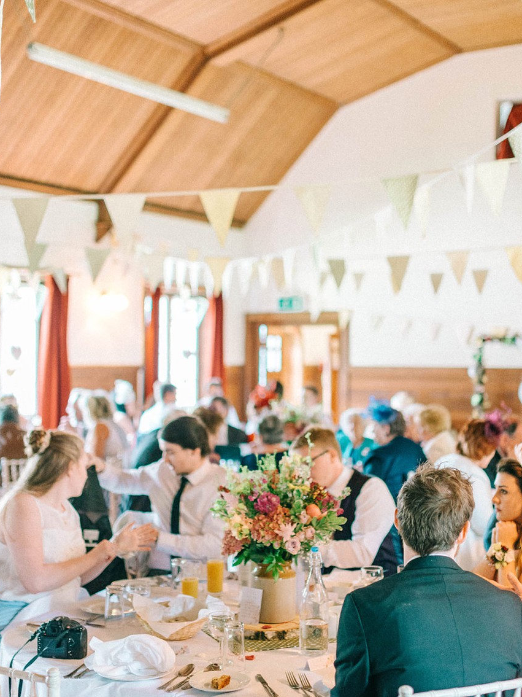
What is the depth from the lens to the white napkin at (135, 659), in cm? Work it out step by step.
Edges: (85, 662), (175, 659)
True size across the line of sight ≈ 24.2 cm
Size in the image = √((175 − 85)² + (662 − 659)²) = 90 px
Focal length ≈ 870 px
Depth = focal length × true size / size in the image = 870 × 24.2 / 90 = 233.9 cm
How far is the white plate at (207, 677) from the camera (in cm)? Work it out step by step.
Edges: (188, 681), (249, 681)
True size across the line of sight ≈ 15.8 cm
Size in the image = 249 − 188 = 61 px
Depth = focal length × true size / size in the image = 870 × 15.8 / 61 = 225.3 cm
